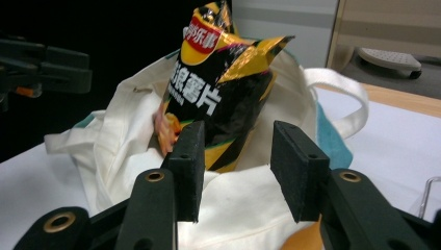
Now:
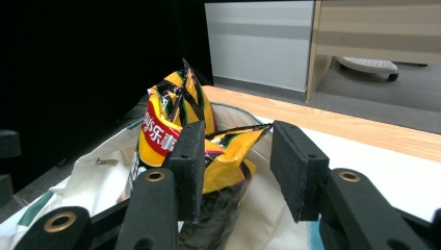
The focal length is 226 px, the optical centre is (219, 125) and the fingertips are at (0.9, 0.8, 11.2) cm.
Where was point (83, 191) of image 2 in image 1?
[121, 114]
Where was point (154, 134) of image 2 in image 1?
[197, 37]
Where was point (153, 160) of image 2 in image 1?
[194, 59]
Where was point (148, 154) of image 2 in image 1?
[190, 56]
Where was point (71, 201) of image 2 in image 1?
[111, 120]
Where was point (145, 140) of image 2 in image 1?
[188, 44]
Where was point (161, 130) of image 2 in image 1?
[204, 31]
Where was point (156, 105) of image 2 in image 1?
[199, 16]
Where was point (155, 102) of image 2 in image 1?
[198, 15]
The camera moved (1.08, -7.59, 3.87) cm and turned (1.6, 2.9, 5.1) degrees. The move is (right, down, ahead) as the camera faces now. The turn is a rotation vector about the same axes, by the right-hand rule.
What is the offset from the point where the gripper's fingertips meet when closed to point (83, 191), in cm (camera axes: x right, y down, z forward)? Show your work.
Same point in image 1: (121, 114)
Lens distortion: small
With the camera's turn undone = (121, 114) rotated by (-1.6, -2.9, -5.1) degrees = (107, 130)
Shift in y = 130 − 191 = -61 px
Pixels from centre = 130 − 125 = 5 px
Depth = (focal length × move down − pixels from centre × move ahead) / shift = (226 × (-7.59) − 5 × 3.87) / (-61) = (-1715.34 − 19.35) / (-61) = -1734.69 / (-61) = 28.4 cm
Right of the camera ≈ -17.2 cm
Down from the camera ≈ 8.3 cm
Offset = (right, down, depth) − fingertips = (-17.2, 8.3, 28.4) − (0.9, 0.8, 11.2) = (-18.1, 7.5, 17.2) cm
Between the fingers? no
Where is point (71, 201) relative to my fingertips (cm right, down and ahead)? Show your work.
Same point in image 1: (111, 120)
Lens distortion: small
With the camera's turn undone = (111, 120) rotated by (-1.6, -2.9, -5.1) degrees = (97, 137)
Shift in y = 137 − 201 = -64 px
Pixels from centre = 137 − 125 = 12 px
Depth = (focal length × move down − pixels from centre × move ahead) / shift = (226 × (-7.59) − 12 × 3.87) / (-64) = (-1715.34 − 46.44) / (-64) = -1761.78 / (-64) = 27.5 cm
Right of the camera ≈ -18.3 cm
Down from the camera ≈ 9.3 cm
Offset = (right, down, depth) − fingertips = (-18.3, 9.3, 27.5) − (0.9, 0.8, 11.2) = (-19.2, 8.5, 16.3) cm
Between the fingers? no
